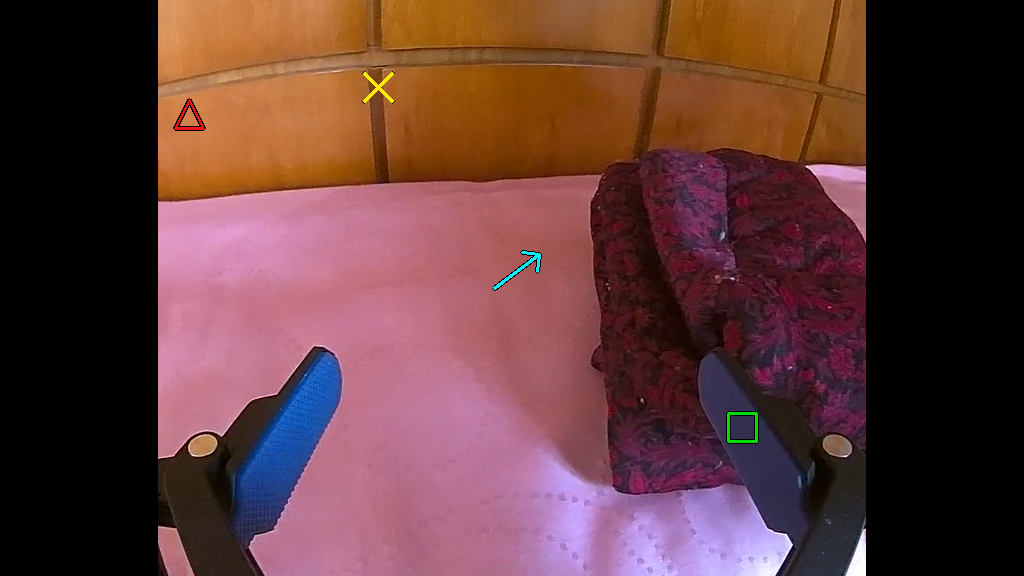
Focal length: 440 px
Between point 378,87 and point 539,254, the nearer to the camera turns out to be point 539,254.
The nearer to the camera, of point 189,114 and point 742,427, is point 742,427.
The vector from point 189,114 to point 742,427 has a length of 0.666 m.
